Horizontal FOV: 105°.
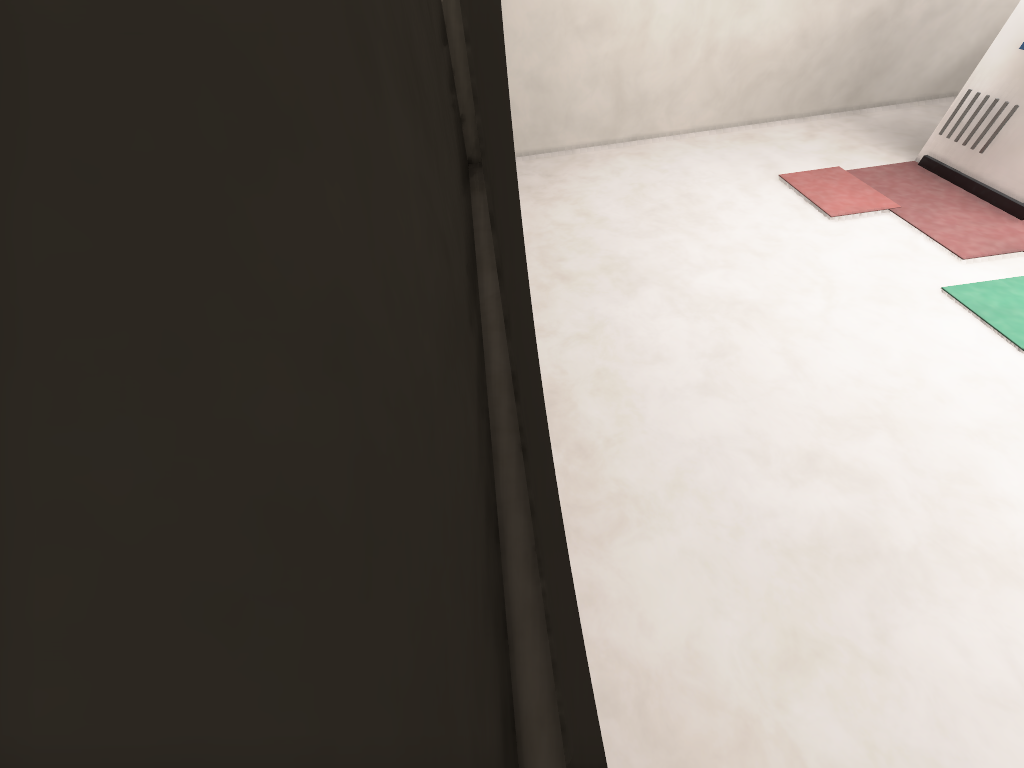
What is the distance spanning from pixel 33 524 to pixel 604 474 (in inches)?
48.93

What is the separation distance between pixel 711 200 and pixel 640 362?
4.411 ft

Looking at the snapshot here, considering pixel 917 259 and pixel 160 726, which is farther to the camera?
pixel 917 259

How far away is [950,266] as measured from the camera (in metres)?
1.693

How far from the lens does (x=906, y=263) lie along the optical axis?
173.0 cm

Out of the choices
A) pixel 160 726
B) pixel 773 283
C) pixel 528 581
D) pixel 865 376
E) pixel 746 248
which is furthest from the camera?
pixel 746 248

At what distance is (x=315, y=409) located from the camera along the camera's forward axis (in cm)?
19.4

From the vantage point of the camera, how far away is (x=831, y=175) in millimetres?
2240

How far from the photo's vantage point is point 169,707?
0.329 ft

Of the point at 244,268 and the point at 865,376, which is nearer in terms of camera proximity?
the point at 244,268

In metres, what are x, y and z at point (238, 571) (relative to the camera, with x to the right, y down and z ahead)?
(-0.091, 0.062, 0.130)

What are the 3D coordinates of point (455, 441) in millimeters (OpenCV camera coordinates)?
(-87, 88, 599)

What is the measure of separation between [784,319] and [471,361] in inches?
52.99

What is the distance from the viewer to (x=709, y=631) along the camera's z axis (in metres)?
0.951

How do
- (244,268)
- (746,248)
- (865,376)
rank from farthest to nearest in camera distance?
(746,248) → (865,376) → (244,268)

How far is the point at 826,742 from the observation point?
814 mm

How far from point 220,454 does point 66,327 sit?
0.178 ft

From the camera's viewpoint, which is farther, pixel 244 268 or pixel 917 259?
pixel 917 259

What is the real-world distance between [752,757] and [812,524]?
57.9 centimetres

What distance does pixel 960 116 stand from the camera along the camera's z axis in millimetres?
1980

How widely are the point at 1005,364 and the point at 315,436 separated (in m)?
2.153

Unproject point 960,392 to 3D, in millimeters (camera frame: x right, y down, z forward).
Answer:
(1495, 28, 1303)

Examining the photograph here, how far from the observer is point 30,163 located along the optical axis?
86 mm
